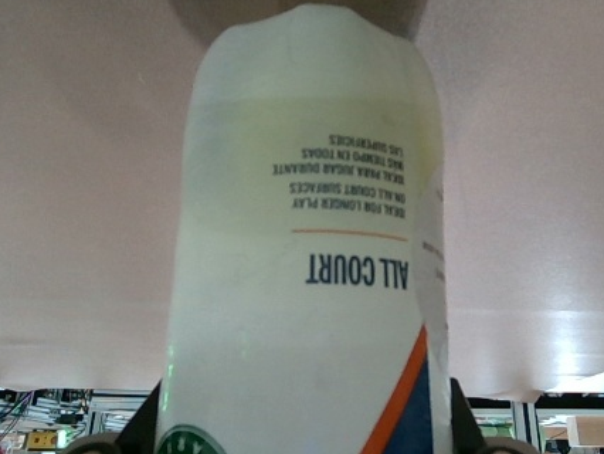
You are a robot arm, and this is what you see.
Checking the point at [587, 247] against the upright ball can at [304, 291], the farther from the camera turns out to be the point at [587, 247].
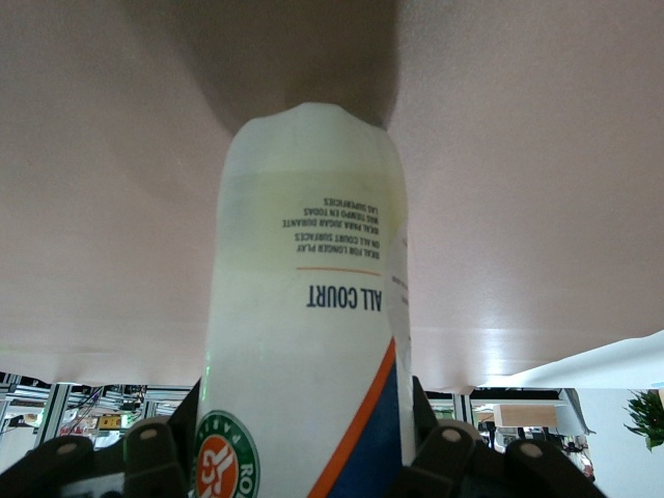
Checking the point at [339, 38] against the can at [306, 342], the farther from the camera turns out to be the point at [339, 38].
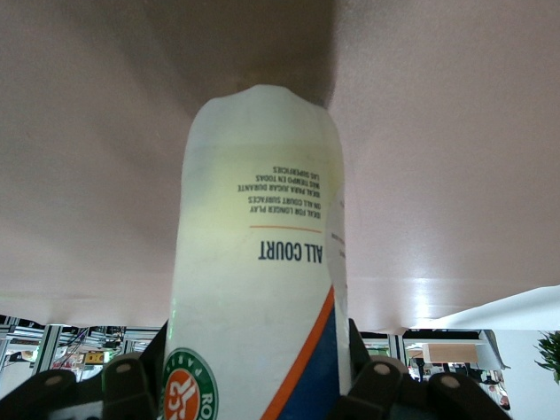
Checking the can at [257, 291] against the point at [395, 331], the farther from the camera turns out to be the point at [395, 331].
